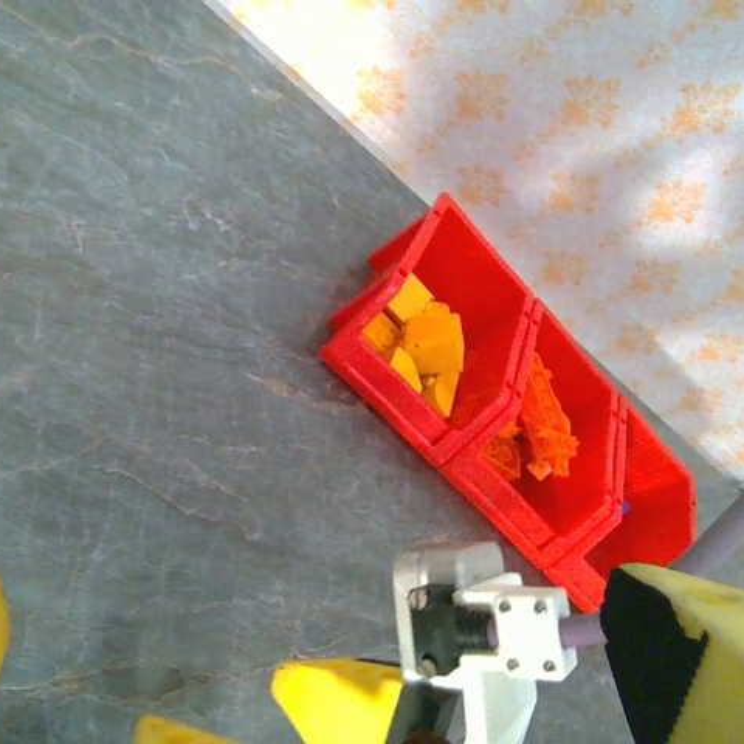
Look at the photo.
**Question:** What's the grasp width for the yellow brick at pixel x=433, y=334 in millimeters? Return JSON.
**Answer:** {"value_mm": 45}

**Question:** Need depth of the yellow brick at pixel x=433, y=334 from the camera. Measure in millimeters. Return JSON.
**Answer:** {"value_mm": 452}

